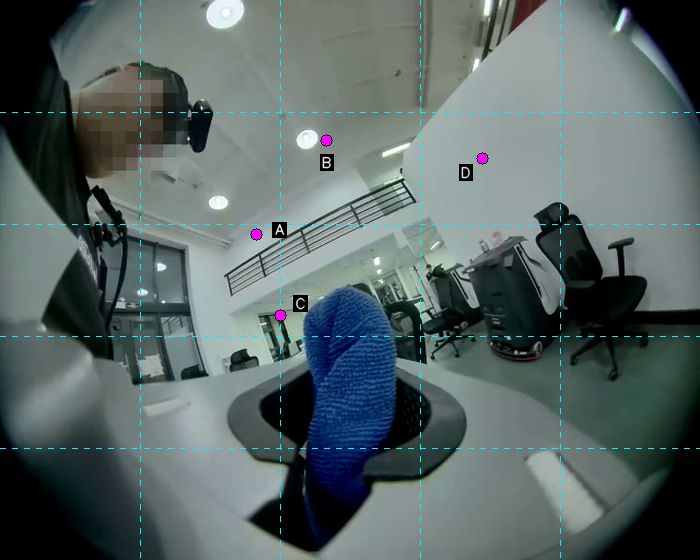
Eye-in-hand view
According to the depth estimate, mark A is 15.2ft from the camera.
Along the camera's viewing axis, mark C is 23.0ft out.
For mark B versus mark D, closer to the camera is mark D.
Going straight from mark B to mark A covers 11.4ft.
